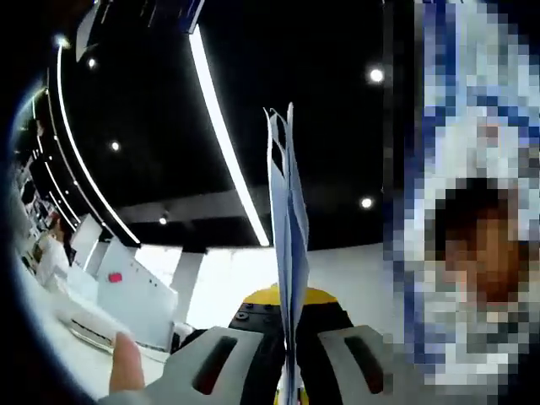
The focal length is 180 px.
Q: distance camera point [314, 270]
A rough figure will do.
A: Its depth is about 2.5 m.
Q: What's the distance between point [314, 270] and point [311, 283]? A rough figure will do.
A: 0.2 m
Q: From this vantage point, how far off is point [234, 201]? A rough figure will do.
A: That's 2.5 m.
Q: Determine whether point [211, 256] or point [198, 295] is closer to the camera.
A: point [198, 295]
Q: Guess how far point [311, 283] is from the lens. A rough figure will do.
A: Estimated at 2.4 m.
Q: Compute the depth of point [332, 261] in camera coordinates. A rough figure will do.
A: The depth is 2.6 m.
